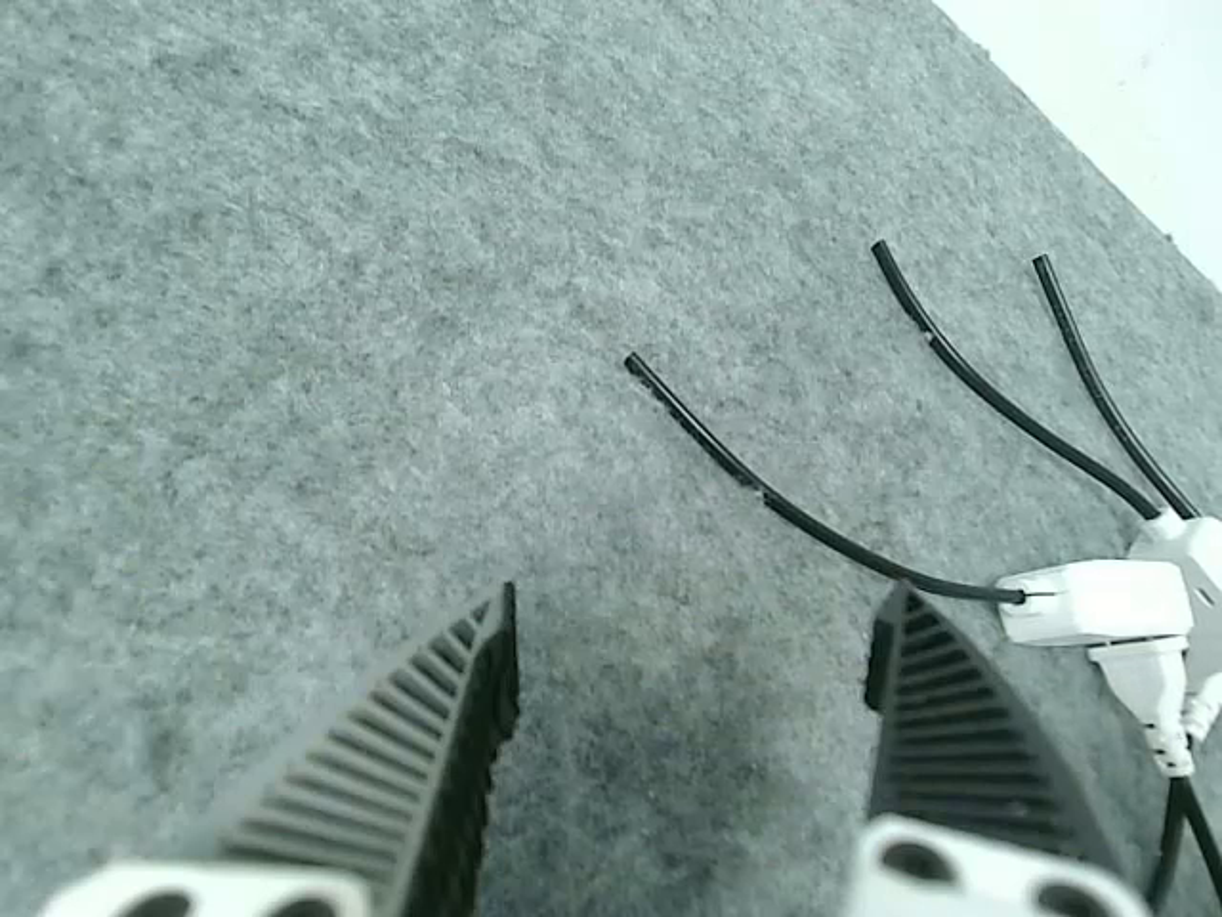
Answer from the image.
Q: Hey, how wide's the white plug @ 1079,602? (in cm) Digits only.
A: 2.2
